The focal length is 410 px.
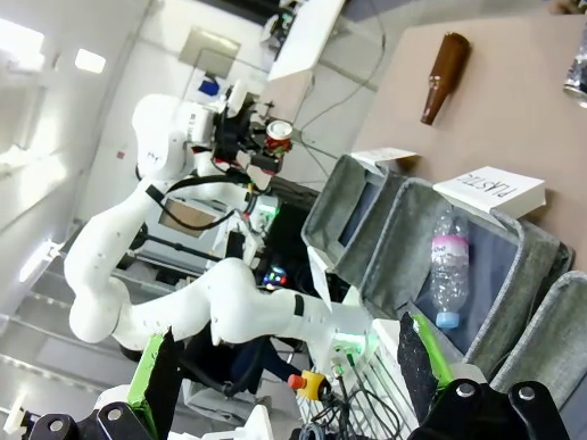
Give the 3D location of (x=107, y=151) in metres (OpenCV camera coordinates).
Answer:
(-2.479, -0.936, 5.153)

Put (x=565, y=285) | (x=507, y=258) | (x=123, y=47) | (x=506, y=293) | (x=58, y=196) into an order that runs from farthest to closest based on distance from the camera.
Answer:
(x=123, y=47) → (x=58, y=196) → (x=507, y=258) → (x=506, y=293) → (x=565, y=285)

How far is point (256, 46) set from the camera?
5.20 m

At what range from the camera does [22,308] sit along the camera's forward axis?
326.0cm

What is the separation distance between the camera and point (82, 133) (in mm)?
4188

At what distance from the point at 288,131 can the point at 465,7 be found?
2.28 meters

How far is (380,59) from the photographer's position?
2119 millimetres

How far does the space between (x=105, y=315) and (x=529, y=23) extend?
981mm

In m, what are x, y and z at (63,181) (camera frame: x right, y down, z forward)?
(-2.404, -0.426, 3.892)

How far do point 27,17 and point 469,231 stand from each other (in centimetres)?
288.0

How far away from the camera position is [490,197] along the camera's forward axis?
1.511 ft

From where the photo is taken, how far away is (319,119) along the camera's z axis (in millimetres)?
2234

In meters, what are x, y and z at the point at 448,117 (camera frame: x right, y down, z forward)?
(0.297, -0.196, 0.742)

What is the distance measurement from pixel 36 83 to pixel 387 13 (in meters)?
3.14

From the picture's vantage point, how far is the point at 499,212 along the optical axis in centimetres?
42.7

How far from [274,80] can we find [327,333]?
2.13 metres

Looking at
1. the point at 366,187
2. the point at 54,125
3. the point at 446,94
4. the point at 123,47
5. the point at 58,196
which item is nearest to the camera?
the point at 446,94

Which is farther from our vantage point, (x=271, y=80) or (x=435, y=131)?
(x=271, y=80)

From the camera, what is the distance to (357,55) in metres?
2.12

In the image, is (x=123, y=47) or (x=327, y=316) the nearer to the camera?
(x=327, y=316)

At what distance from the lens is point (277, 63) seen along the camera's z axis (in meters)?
2.84

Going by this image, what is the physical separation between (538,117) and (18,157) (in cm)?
337.3

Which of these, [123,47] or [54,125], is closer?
[54,125]
